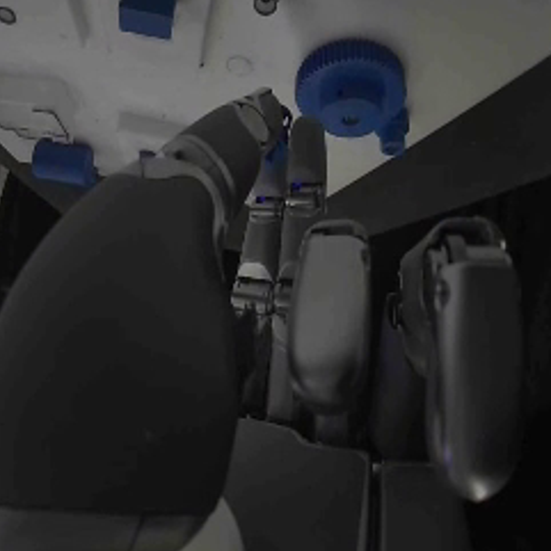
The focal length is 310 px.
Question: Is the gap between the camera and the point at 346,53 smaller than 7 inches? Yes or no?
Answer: yes

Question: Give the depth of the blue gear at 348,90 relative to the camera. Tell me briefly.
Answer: Estimated at 5.7 inches.

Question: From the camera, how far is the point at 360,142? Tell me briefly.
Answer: Roughly 9.0 inches.

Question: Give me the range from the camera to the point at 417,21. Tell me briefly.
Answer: Estimated at 4.6 inches.

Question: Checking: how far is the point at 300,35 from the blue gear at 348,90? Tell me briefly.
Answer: My estimate is 1.3 inches.

